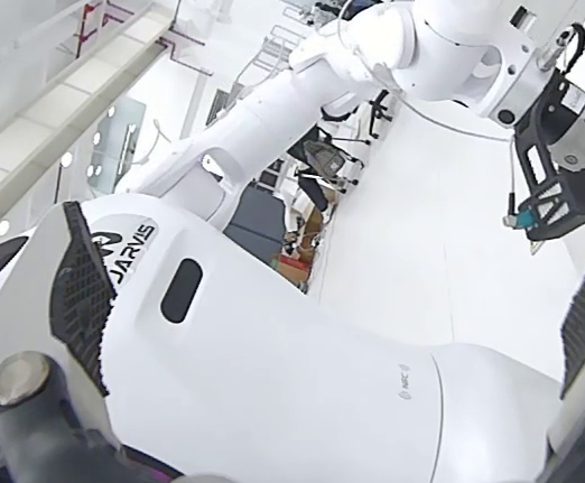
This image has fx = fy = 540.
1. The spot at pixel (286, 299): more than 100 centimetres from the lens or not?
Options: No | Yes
No
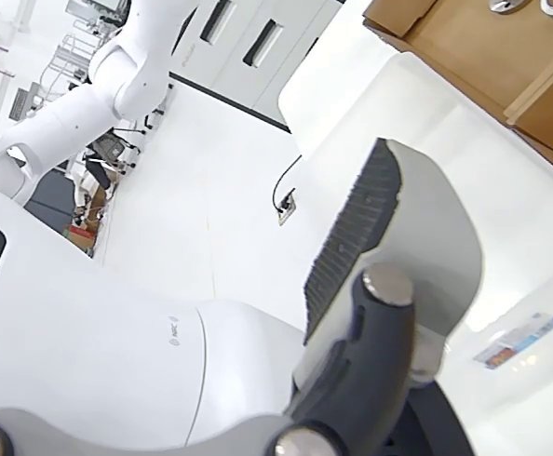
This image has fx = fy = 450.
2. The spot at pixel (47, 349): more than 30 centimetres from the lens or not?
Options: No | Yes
Yes
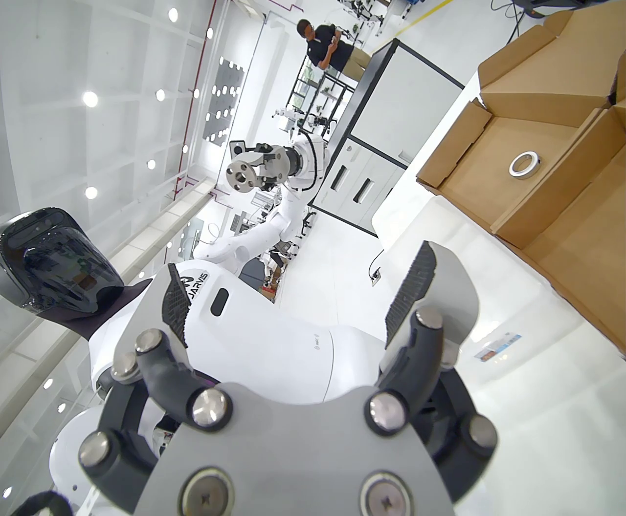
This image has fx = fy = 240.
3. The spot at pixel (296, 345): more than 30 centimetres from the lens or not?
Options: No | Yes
Yes
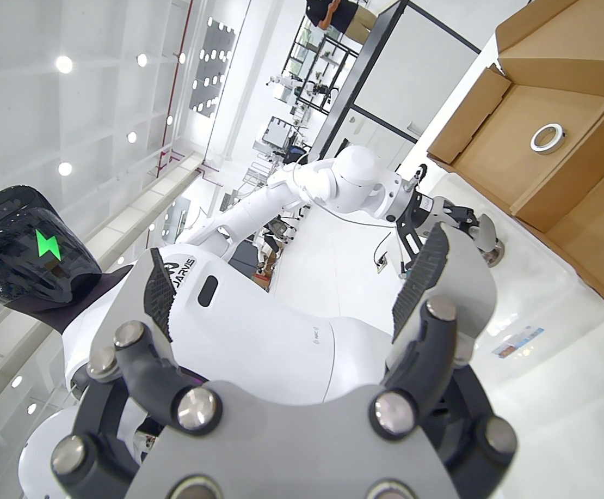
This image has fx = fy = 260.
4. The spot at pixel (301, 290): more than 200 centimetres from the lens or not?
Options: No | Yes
Yes
